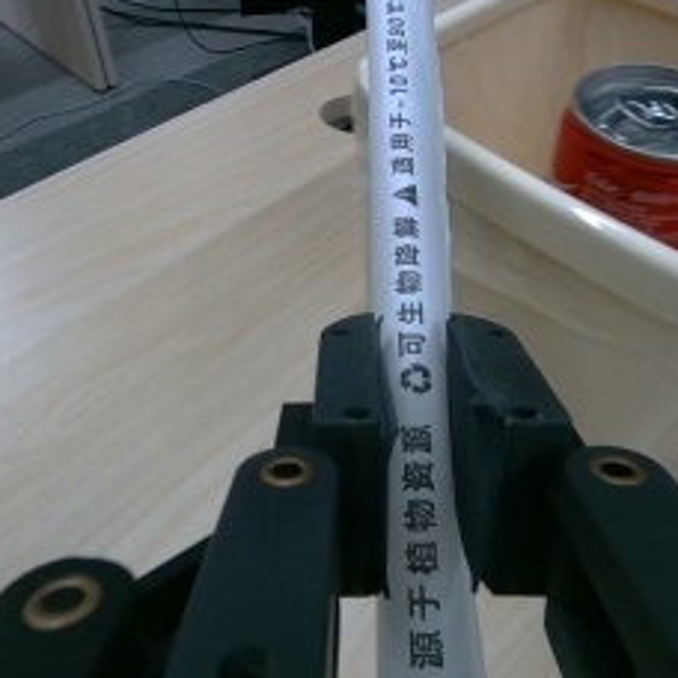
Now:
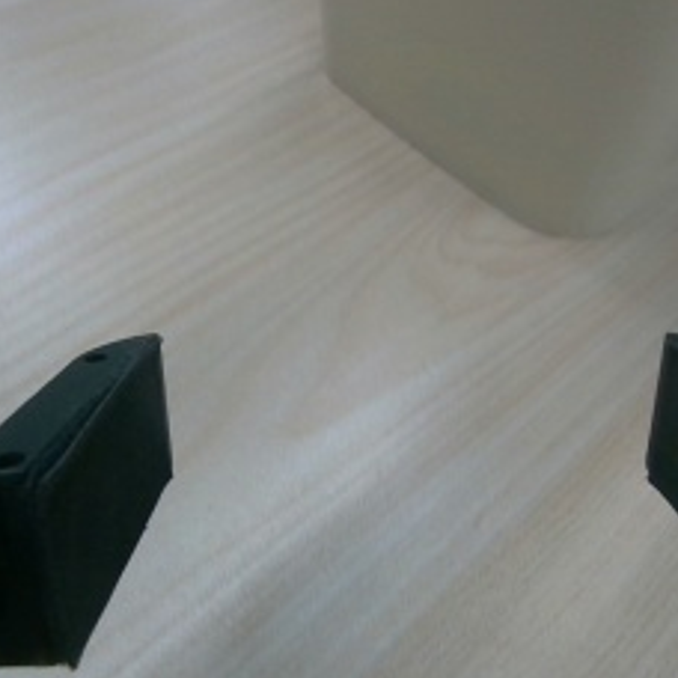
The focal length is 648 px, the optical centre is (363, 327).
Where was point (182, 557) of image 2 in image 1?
out of view
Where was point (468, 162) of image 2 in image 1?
hidden
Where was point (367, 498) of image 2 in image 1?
out of view
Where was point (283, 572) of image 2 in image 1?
out of view
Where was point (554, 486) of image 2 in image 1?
out of view
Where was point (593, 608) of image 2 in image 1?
out of view
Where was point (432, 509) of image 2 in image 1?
out of view
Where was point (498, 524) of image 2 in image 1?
out of view
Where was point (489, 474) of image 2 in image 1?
out of view
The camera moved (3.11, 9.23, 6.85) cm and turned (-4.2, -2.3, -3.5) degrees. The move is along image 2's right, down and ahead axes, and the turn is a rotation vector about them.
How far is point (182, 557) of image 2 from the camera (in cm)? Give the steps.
In image 1: out of view, so can't triangulate
Depth by eye ≈ 14.6 cm
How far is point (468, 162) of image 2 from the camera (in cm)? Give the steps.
In image 1: hidden, so can't triangulate
Depth by eye ≈ 21.4 cm
